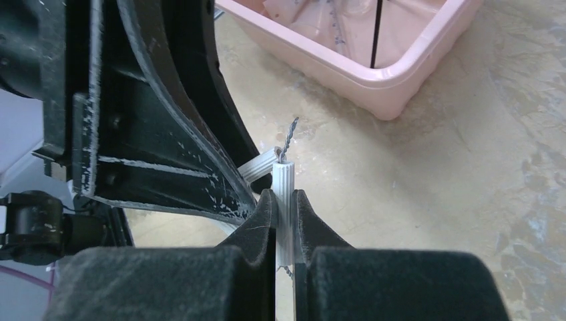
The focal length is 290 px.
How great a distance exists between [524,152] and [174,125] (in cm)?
34.4

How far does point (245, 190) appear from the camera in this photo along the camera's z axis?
14.0 cm

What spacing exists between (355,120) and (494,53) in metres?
0.18

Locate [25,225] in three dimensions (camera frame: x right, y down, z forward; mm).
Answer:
(-326, 74, 354)

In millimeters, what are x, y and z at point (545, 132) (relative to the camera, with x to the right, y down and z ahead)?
(268, -34, 298)

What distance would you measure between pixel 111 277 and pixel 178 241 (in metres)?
0.43

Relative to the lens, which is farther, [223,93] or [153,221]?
[153,221]

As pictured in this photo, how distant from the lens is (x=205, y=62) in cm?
14.9

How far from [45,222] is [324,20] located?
47.5cm

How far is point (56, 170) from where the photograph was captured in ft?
0.41

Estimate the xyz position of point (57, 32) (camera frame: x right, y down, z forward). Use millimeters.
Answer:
(-83, -48, 104)

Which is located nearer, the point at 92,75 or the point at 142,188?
the point at 92,75

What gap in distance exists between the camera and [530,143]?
30.0 cm

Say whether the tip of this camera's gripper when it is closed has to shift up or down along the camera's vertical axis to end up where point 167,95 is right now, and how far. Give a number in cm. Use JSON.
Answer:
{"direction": "up", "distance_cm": 4.2}

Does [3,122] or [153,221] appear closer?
[153,221]

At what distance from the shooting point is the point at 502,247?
0.938 feet

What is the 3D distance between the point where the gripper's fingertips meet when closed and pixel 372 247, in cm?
21.6

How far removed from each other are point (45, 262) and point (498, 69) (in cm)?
63.8

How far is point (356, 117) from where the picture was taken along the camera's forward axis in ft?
1.24

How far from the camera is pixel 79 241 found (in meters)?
0.43

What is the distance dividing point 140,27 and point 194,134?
0.143 feet

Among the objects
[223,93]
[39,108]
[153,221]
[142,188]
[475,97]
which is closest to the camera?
[142,188]

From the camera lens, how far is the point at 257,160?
0.16 meters

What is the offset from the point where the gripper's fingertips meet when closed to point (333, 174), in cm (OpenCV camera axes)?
(5.9, -0.4, 22.0)

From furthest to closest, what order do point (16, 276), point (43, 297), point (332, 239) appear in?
point (16, 276) > point (43, 297) > point (332, 239)

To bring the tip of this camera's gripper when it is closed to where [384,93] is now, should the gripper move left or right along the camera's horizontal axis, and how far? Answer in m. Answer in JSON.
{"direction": "right", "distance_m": 0.089}

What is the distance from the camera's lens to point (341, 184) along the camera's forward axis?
1.189 feet
